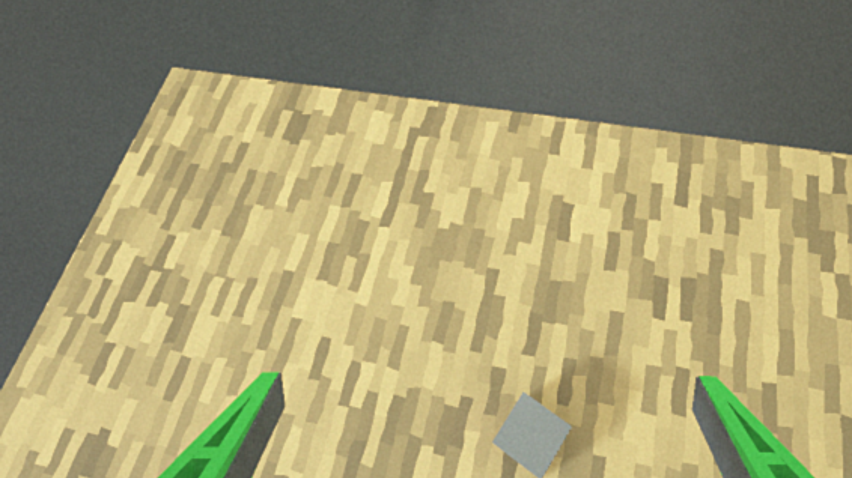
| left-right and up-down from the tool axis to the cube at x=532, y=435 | Right 23 mm, down 148 mm |
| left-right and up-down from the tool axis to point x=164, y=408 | Left 202 mm, down 175 mm |
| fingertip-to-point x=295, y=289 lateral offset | Left 129 mm |
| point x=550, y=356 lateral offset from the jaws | Right 37 mm |
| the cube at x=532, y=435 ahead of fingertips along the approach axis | 151 mm |
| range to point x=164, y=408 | 374 mm |
